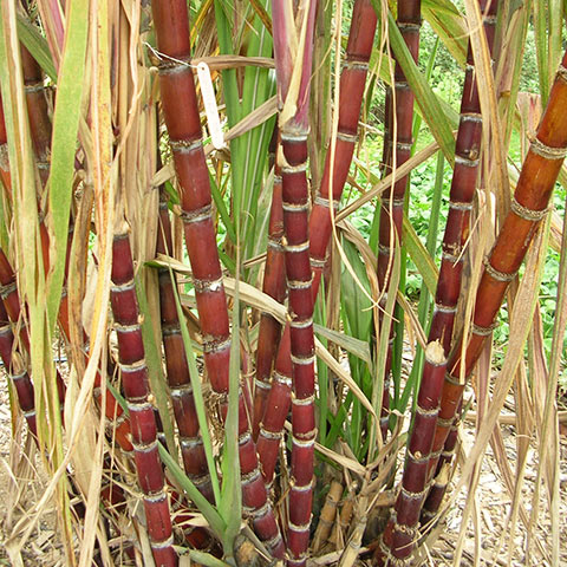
- the green grass blade near <197, 393> tip-to-tip length (m): 0.36
- the white plastic tag near <210, 105> tip-to-tip length (m): 0.11
- required jaw opening for the sugarcane stalk near <178, 366> (m): 0.04
- estimated depth of the green grass blade near <197, 393> (m): 1.64
- nearer to lens (the white plastic tag near <210, 105> / the sugarcane stalk near <178, 366>): white plastic tag
